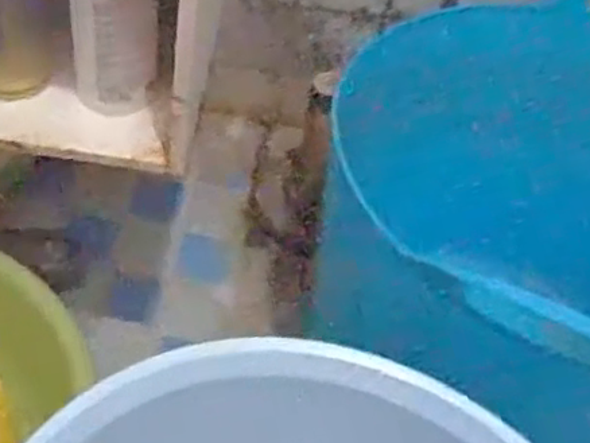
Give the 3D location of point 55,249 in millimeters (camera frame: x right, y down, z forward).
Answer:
(-277, 35, 934)

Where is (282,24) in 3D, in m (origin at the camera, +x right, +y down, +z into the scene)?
(-0.016, -0.252, 1.047)

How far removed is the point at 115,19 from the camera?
585mm

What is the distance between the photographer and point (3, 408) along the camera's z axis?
778mm

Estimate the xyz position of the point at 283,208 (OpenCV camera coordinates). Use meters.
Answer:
(-0.017, -0.018, 1.056)

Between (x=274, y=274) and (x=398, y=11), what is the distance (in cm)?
35.3

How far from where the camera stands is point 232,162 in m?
1.05

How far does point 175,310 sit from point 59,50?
0.43 m

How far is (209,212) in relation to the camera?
3.329ft

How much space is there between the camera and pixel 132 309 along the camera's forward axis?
0.96 metres

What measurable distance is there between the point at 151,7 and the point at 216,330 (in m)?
0.49

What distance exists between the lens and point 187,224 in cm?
99.5

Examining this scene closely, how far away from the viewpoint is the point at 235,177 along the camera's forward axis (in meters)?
1.05

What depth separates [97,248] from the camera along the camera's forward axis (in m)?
0.95

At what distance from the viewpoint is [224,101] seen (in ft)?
3.54
